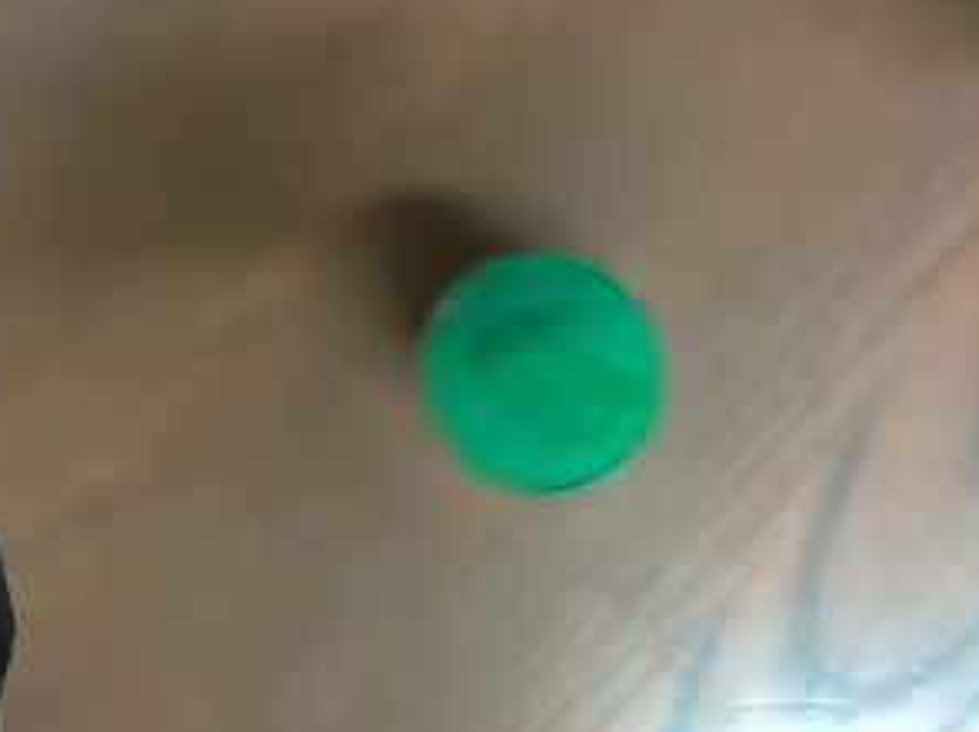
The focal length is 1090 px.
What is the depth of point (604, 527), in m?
0.363
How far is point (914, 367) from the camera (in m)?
0.365
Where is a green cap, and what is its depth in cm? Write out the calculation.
Pixel: (541, 370)
Opposite edges: (421, 372), (664, 372)
Span in pixels = 664 - 421 = 243 px
Real span ~ 6.7 cm
Distance = focal length * real span / span in pixels = 1090 * 6.7 / 243 = 30.1 cm
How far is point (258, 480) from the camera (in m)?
0.378
